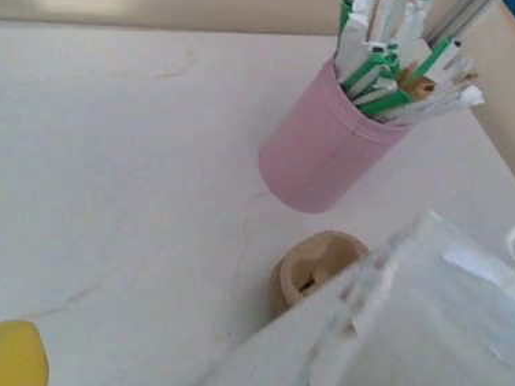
Q1. Are the fingertips left or right of the bag at 432,338 from this viewpoint?
A1. left

Q2. With the bag at 432,338 as the goal, is the required motion of the smooth pink tumbler to the left or to the right in the image?
A2. right

Q3. i need to know: does the bag at 432,338 go farther from the camera or closer to the camera when it's moved to the smooth pink tumbler?
A3. farther

Q4. Determine whether the smooth pink tumbler is down or up from the bag at 432,338 in the image.
A4. up

